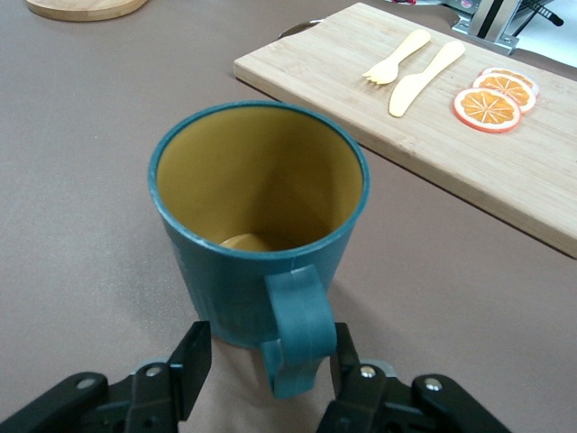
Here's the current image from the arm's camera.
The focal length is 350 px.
### Is the distance from the camera to the spot at pixel <189, 168> greater than the distance to the spot at pixel <381, 50>?
no

### Which is closest to the camera between the spot at pixel <180, 62> and the spot at pixel <404, 304>?
spot at pixel <404, 304>

### Work out which of the spot at pixel <128, 347> and the spot at pixel <447, 231> is closer to the camera.
spot at pixel <128, 347>

### Depth to the spot at pixel <389, 149>, please. Give it in m. Digits only.
0.282

